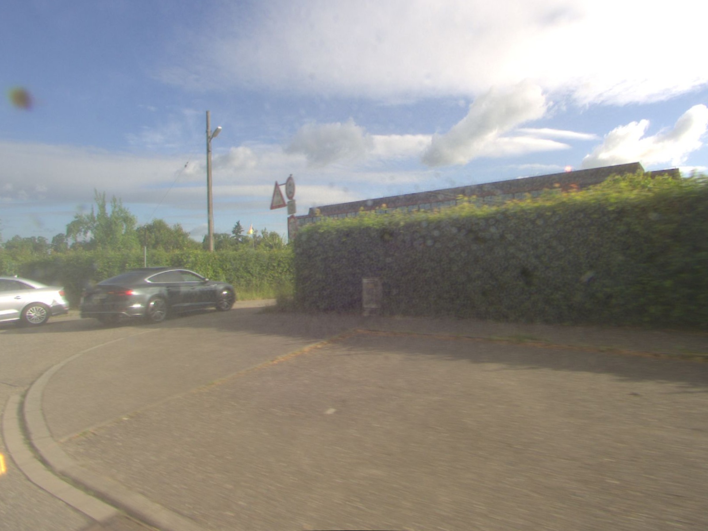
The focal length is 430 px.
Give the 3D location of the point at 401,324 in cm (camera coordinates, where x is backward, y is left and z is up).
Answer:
(-833, -90, -109)

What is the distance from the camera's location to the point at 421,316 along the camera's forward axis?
362 inches

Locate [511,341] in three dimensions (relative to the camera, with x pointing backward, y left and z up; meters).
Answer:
(-6.63, -2.40, -1.12)

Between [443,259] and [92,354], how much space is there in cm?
659

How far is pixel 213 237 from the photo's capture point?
19.9m

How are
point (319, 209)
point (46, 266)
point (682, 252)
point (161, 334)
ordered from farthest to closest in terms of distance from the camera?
point (46, 266)
point (319, 209)
point (161, 334)
point (682, 252)

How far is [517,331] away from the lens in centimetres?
721

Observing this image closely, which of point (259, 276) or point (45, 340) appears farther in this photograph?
point (259, 276)

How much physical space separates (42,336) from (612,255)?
11.4 m

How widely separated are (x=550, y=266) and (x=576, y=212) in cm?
99

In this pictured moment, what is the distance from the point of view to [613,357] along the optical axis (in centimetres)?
572

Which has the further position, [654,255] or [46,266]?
[46,266]

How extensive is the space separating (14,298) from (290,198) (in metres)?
7.72

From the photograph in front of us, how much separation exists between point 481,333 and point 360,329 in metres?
2.22

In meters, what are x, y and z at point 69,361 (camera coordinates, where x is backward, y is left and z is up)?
(-6.51, 4.31, -1.40)

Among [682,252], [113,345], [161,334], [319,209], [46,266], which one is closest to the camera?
[682,252]

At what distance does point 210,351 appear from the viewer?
688cm

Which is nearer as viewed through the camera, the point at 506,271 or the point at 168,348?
the point at 168,348

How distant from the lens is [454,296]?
8.81 m

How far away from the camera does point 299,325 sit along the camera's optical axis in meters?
8.93

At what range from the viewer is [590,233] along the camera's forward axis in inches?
295

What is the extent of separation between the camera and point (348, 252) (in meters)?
10.1

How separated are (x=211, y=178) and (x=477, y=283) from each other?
48.9 ft
